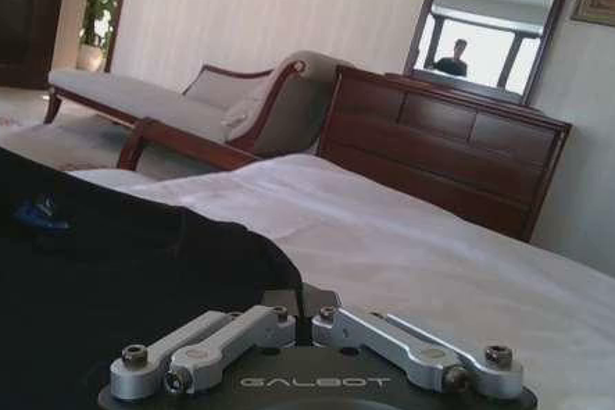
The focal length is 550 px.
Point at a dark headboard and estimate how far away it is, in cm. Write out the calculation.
Location: (475, 156)
Opposite edges: (332, 103), (549, 182)
Size in the image = √((549 - 332)² + (182 - 103)²) = 231 px
Physical size ≈ 111.4 cm
Depth = focal length × physical size / size in the image = 550 × 111.4 / 231 = 265.2 cm
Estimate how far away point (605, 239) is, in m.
2.755
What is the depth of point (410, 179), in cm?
273.6
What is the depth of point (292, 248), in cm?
74.3
